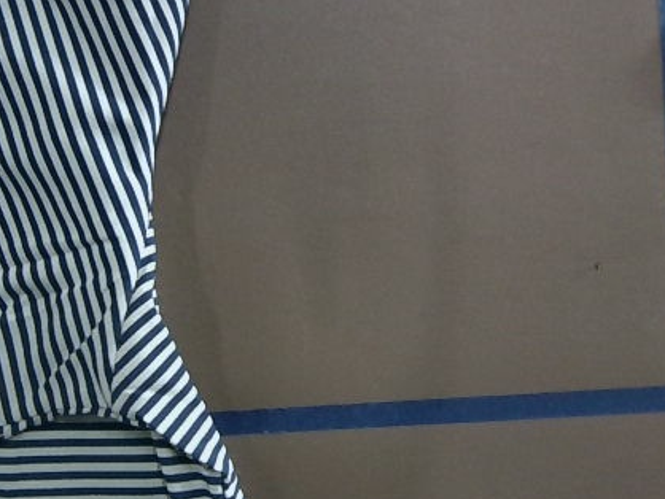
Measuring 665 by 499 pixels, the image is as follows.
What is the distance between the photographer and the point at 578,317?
0.948 ft

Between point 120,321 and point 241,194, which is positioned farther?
point 241,194

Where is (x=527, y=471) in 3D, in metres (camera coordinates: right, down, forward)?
(0.074, 0.085, 0.286)

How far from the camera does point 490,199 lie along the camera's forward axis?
28.9 centimetres

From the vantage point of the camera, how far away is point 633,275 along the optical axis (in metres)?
0.290

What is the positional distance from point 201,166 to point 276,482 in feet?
0.415

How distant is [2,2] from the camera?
0.279 metres

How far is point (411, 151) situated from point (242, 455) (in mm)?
134

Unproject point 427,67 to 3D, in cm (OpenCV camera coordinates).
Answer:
(3.6, -7.0, 29.0)

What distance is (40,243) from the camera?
10.74 inches

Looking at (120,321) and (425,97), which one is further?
(425,97)

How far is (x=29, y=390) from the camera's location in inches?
10.71

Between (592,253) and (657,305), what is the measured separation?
3.1 centimetres

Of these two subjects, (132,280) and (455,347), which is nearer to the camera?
(132,280)

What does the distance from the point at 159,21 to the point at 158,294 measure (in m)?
0.105

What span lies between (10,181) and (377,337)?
6.06 inches

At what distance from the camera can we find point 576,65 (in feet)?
0.958

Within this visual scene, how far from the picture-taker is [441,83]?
11.40 inches

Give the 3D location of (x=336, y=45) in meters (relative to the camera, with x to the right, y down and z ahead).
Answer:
(0.001, -0.079, 0.289)

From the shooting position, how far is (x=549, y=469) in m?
0.287

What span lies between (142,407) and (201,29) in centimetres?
14.8
